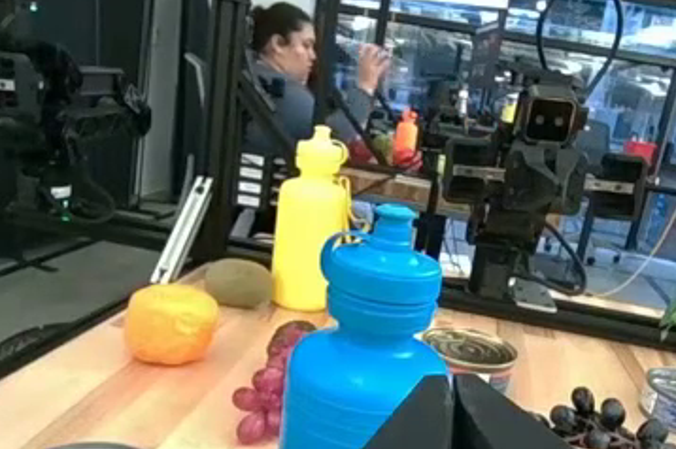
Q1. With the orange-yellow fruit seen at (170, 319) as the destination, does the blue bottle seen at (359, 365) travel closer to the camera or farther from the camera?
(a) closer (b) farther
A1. b

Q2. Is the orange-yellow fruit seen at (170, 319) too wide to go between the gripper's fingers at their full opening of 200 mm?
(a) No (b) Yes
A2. a

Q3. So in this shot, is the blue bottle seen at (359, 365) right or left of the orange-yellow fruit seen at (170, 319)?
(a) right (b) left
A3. a

